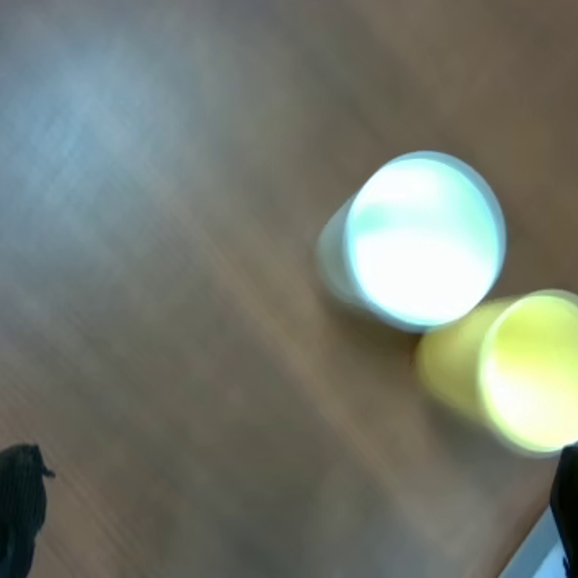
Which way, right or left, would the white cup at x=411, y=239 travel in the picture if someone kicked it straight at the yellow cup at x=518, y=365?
right

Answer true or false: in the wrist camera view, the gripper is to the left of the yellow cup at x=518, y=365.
true

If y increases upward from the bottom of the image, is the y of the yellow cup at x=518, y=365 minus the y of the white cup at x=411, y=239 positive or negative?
negative

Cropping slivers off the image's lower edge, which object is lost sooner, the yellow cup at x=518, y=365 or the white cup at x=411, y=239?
the yellow cup

